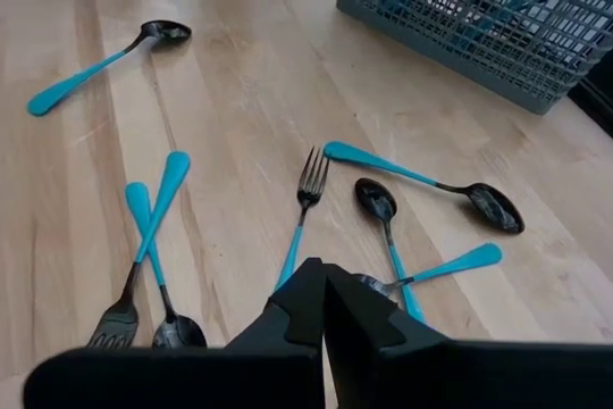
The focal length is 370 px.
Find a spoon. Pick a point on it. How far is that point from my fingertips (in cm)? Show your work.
Where the fingertips would meet: pixel (325, 269), depth ~ 10.9 cm
Spoon: pixel (169, 32), depth ~ 41.3 cm
Forward = object depth - fingertip depth = 41.3 - 10.9 = 30.4 cm
Right of the fingertips ~ -14.6 cm
Down from the fingertips ~ -21.5 cm
Total distance = sqrt(forward**2 + right**2 + down**2) = sqrt(30.4**2 + (-14.6)**2 + (-21.5)**2) = 40.0 cm
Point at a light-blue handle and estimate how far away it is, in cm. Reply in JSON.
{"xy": [45, 100], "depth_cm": 34.1}
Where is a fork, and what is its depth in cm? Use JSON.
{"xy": [311, 186], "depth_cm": 33.2}
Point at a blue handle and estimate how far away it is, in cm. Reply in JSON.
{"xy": [136, 191], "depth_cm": 30.4}
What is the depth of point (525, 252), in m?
0.326
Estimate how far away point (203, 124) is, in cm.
35.8
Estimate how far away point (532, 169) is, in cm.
38.5
